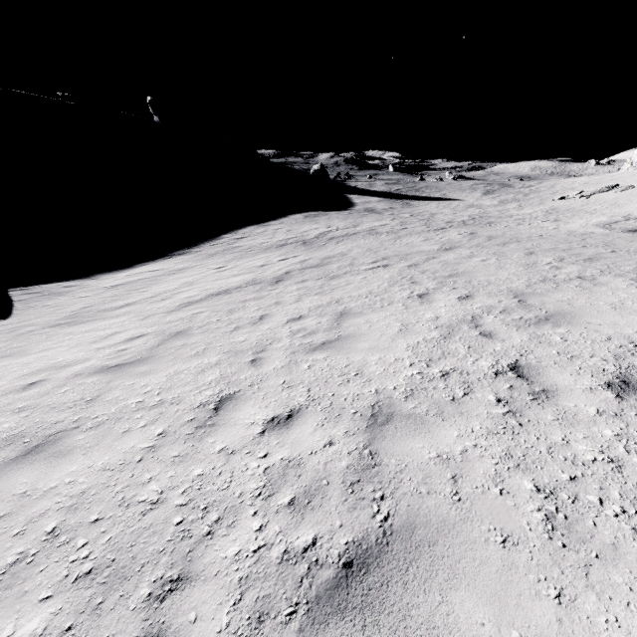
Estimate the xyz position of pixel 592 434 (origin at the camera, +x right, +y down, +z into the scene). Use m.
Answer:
(2.73, 1.15, 3.17)

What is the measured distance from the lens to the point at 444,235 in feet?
56.9

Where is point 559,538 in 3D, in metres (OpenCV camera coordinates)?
(1.72, 1.57, 2.27)

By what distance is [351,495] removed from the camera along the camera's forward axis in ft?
9.15

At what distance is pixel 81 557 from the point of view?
250 cm

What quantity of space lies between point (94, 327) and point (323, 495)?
31.7 ft

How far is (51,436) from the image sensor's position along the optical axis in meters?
4.09

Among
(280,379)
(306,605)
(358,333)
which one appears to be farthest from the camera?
(358,333)

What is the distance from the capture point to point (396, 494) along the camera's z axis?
2.75 metres

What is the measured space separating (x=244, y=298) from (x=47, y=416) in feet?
22.1

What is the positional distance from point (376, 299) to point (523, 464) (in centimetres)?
595

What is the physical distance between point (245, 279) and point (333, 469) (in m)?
11.4

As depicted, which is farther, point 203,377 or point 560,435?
point 203,377

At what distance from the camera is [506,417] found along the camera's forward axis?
3539 millimetres

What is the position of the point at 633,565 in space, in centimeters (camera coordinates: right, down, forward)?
(204, 160, 206)

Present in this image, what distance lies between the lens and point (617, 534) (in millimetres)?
2250

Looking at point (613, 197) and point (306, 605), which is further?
point (613, 197)

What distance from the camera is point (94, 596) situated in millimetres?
2225

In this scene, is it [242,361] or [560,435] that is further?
[242,361]

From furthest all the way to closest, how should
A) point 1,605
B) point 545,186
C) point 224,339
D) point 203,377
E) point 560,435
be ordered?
point 545,186 → point 224,339 → point 203,377 → point 560,435 → point 1,605

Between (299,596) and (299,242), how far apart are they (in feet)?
66.0

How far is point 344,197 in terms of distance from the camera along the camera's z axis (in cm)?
5212

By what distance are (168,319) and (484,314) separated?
8.29 metres
